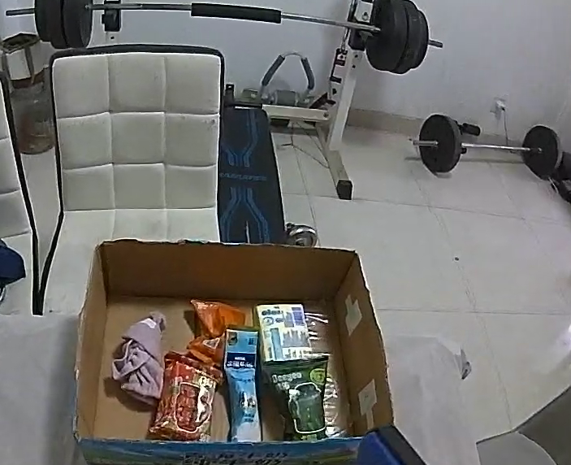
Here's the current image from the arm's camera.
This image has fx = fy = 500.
[request] nearer the camera? point (23, 401) or point (482, 167)
[reply] Point (23, 401).
[request] ok so point (229, 341) and point (362, 245), which one is further away from the camera in this shot
[reply] Point (362, 245).
[request] Less than 3ft from the camera: is that where point (542, 211) is? Answer yes or no.
[reply] No.
[request] How far apart, point to point, are point (23, 401) and point (482, 167)? Measure in feet.
[reply] 8.5ft.
[request] Distance between point (542, 211) and point (312, 179) please
Measure in feet.
[reply] 4.3ft.
[request] How far away from the viewer does point (312, 179) sit? Measure in feet.
[reply] 7.1ft.
[request] Tell me the distance from the viewpoint to point (443, 124). Measure in feet.
[reply] 7.5ft.
